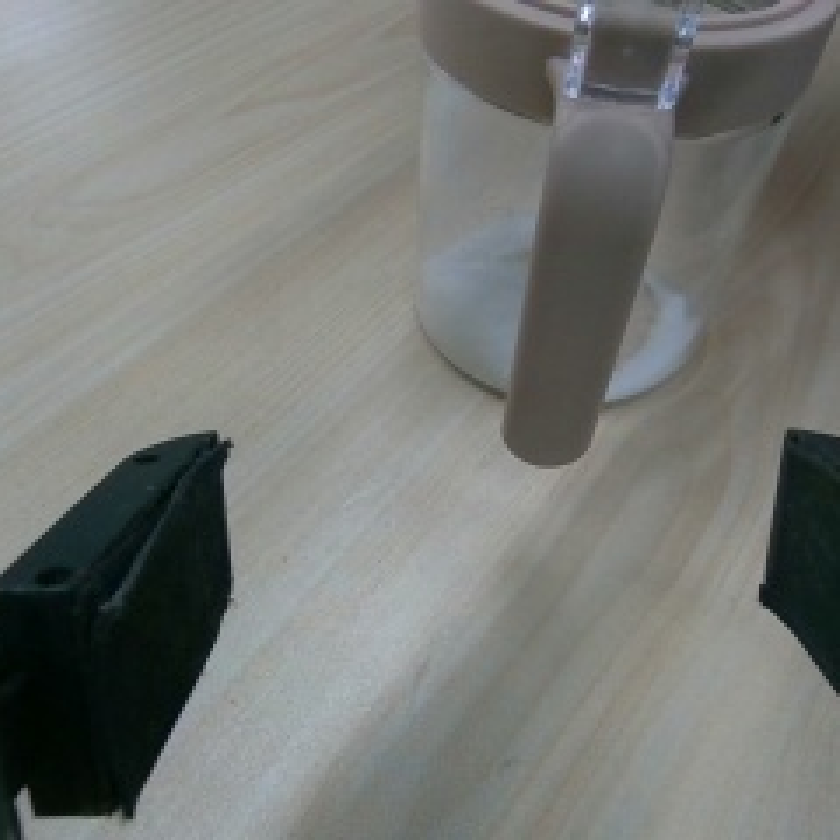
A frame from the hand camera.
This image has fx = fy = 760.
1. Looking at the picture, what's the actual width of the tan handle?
1.7cm
